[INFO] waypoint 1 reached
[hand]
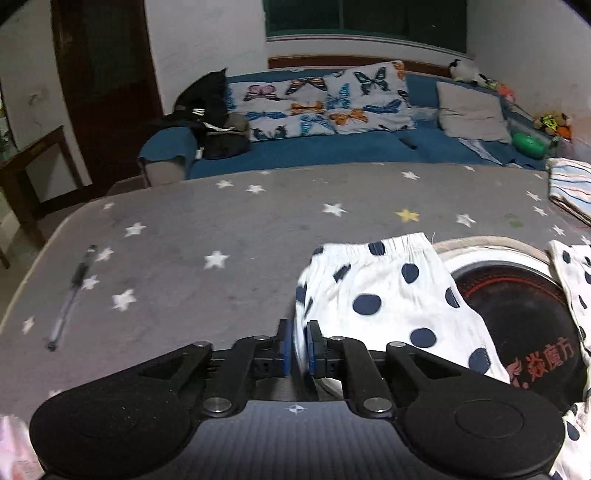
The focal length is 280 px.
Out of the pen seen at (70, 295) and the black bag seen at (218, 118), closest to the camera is the pen.
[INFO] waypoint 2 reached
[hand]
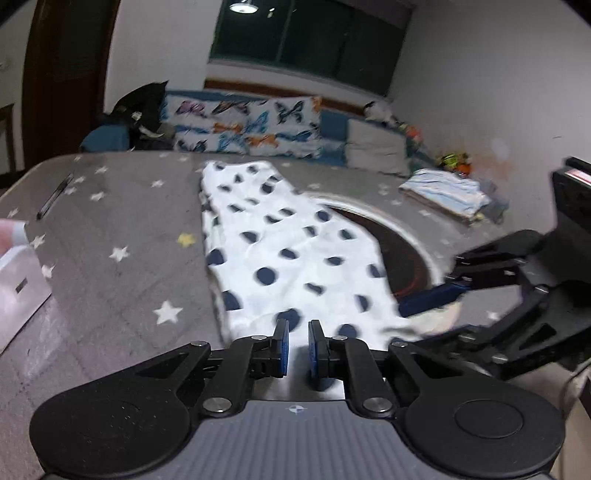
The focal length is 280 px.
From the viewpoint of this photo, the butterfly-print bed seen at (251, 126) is 1.747 metres away.
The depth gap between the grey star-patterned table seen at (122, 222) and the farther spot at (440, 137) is 1.915 metres.
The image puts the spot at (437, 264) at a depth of 0.378 metres.
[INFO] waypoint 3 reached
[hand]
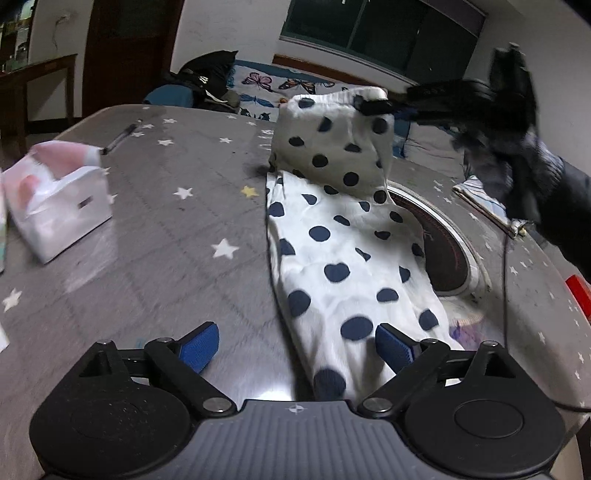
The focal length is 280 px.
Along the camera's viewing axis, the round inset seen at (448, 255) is 0.358 metres out.
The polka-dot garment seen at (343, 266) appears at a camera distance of 0.233 metres.
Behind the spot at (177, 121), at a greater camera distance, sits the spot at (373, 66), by 1.676 metres.
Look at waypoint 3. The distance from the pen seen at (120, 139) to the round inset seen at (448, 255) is 0.549 metres.
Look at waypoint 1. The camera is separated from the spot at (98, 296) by 0.227 metres.
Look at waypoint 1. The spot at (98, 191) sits 1.991 metres from the camera.
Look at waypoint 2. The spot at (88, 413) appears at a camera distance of 0.041 metres.
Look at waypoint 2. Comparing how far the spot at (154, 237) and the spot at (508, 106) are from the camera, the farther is the spot at (508, 106).
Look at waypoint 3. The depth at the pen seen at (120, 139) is 0.353 metres.
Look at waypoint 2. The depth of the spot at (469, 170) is 1.898 metres.
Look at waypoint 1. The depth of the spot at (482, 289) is 0.211 metres.
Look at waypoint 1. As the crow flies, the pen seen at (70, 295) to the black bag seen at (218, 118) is 1.284 metres.
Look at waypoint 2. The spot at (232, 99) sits 1.669 metres from the camera.
